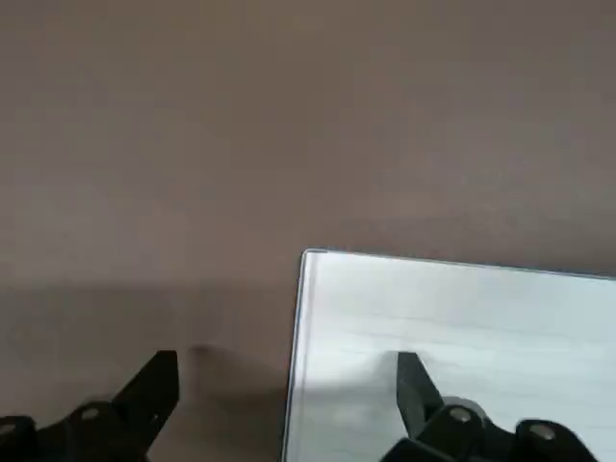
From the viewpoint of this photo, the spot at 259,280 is sixteen centimetres away.
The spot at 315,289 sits sixteen centimetres from the camera.
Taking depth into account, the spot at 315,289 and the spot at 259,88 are nine centimetres apart.
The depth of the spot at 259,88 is seventeen centimetres.
